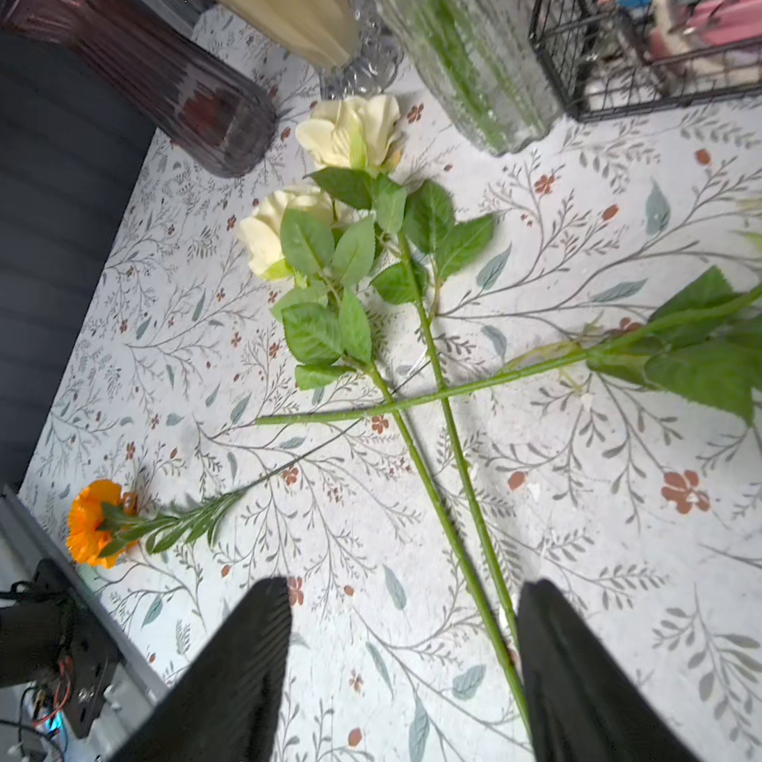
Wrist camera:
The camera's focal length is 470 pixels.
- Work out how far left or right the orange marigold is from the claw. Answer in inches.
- 11.0 in to the left.
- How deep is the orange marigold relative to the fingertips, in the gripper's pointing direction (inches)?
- Roughly 8.8 in.
